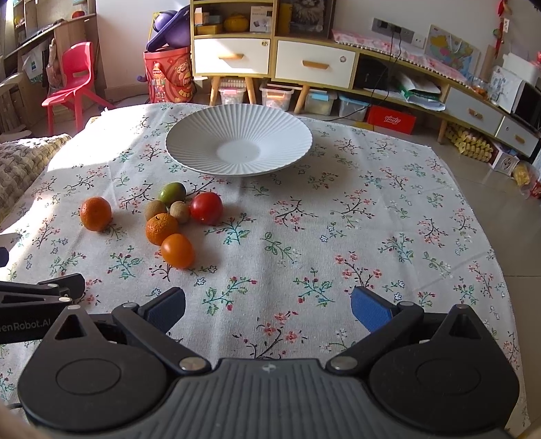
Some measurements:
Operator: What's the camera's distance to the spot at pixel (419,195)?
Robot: 36.2 centimeters or so.
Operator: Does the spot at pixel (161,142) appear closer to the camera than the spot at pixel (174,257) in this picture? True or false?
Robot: false
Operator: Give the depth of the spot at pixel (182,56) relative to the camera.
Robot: Looks like 105.8 centimeters.
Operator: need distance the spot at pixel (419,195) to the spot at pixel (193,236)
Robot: I'd say 34.2 centimeters.
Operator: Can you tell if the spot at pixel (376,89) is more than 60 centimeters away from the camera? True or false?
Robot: true
